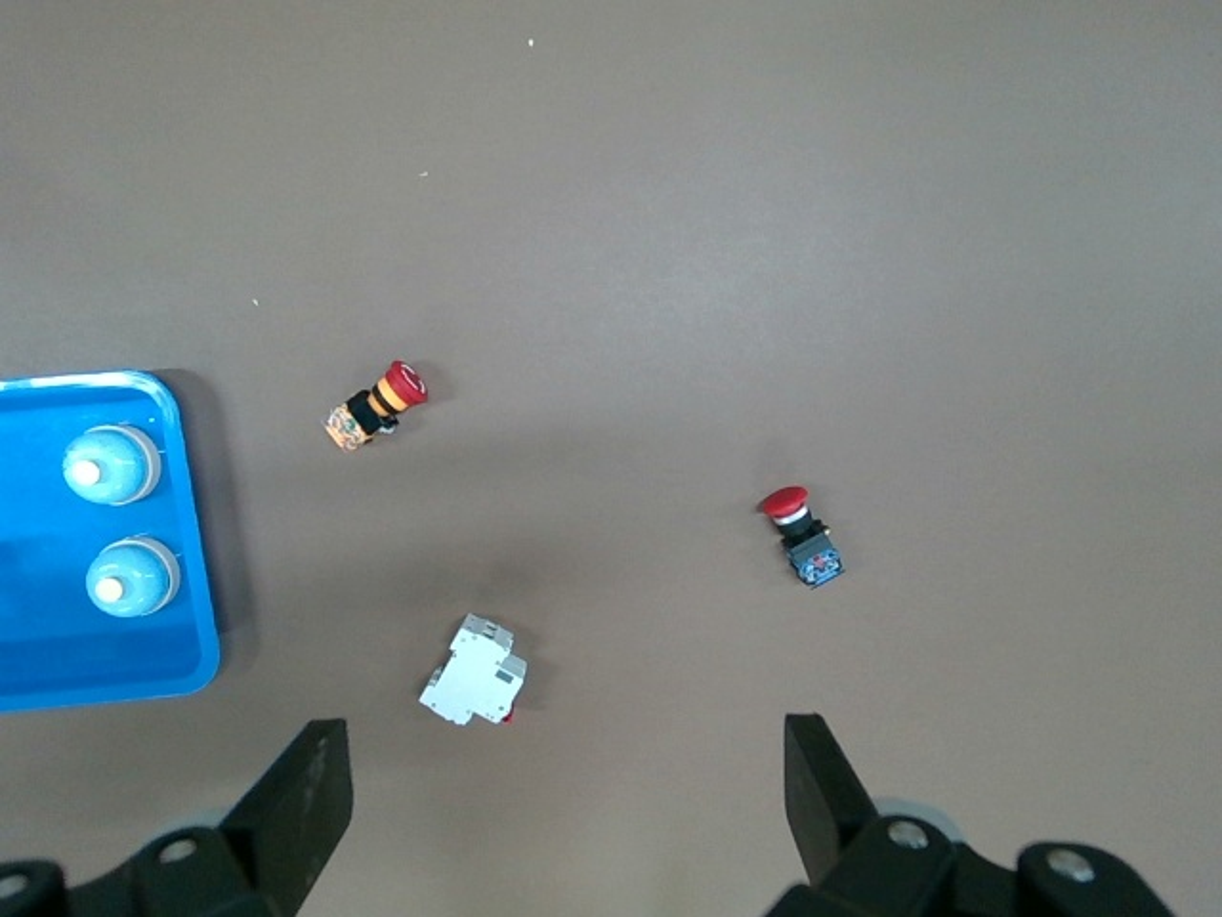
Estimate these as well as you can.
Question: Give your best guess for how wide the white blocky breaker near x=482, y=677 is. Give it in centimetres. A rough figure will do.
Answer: Roughly 6 cm

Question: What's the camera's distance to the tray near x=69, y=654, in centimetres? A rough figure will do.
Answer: Roughly 62 cm

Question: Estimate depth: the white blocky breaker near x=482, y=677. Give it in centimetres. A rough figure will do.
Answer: Roughly 60 cm

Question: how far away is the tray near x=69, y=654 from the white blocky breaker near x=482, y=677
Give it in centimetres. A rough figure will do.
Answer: Roughly 35 cm

